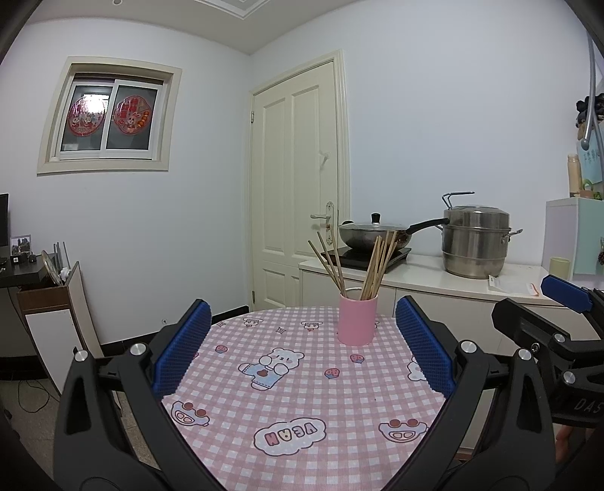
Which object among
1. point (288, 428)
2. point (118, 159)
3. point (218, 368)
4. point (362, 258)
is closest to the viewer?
point (288, 428)

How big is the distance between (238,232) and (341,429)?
1.820 metres

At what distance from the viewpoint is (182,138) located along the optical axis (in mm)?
1469

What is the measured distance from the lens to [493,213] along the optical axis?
582 mm

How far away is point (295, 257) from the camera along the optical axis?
5.252 feet

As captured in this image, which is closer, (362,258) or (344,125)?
(362,258)

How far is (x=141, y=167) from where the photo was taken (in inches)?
49.71

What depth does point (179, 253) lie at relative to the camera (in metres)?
1.533

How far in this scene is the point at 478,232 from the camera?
0.609m

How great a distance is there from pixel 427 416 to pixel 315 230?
128.5 centimetres

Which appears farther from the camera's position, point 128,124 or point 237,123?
point 237,123

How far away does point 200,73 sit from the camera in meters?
1.461

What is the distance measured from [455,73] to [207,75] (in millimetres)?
1817

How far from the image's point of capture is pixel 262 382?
328 mm

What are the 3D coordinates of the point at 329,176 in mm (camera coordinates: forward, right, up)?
(1363, 152, 334)

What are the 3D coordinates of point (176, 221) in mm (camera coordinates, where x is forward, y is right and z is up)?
(1508, -918, 80)

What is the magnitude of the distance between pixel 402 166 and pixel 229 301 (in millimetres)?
1673
